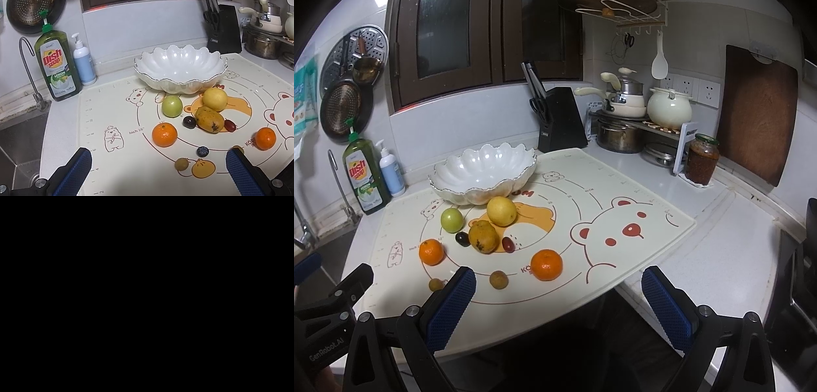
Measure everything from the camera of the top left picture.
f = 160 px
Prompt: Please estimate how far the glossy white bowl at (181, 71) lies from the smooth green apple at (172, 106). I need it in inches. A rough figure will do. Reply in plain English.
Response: Around 9 inches.

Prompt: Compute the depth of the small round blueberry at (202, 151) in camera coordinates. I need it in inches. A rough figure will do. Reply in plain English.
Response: Depth: 11 inches.

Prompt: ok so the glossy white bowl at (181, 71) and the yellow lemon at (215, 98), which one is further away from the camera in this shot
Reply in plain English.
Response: The glossy white bowl is the more distant one.

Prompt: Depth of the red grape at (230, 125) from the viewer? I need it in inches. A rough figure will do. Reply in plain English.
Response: Somewhere near 12 inches.

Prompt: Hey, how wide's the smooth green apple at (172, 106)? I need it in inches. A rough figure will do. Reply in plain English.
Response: It measures about 2 inches.

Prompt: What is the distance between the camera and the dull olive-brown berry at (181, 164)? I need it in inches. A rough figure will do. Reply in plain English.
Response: Maybe 10 inches.

